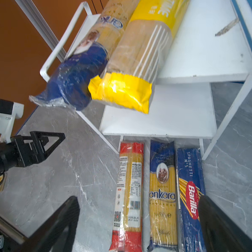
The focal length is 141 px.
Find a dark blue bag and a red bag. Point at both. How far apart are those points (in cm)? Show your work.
Dark blue bag: pixel (189, 165), depth ~ 41.8 cm
Red bag: pixel (131, 185), depth ~ 42.9 cm
Gap across the image ~ 18.3 cm
Depth gap = 42.9 - 41.8 = 1.1 cm
Distance = sqrt(gap across the image**2 + depth gap**2) = sqrt(18.3**2 + 1.1**2) = 18.3 cm
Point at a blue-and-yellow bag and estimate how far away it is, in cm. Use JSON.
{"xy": [162, 196], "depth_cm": 40.0}
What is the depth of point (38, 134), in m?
0.320
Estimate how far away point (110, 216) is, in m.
0.431
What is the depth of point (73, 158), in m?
0.544
